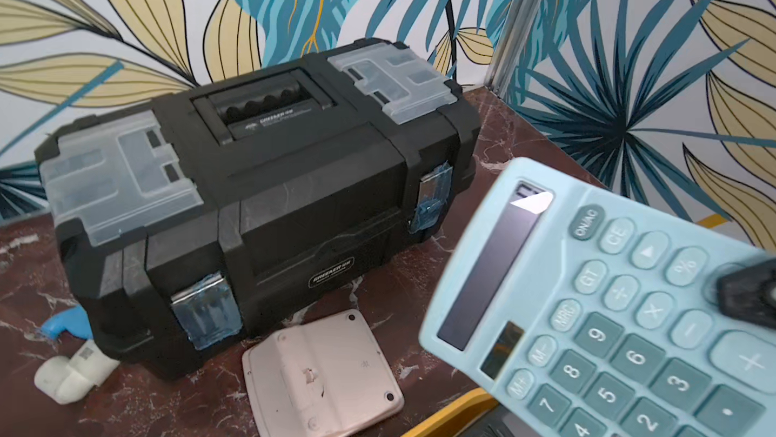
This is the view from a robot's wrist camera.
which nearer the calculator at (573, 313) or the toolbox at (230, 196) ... The calculator.
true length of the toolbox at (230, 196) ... 38cm.
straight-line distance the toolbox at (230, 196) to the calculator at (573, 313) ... 24cm.
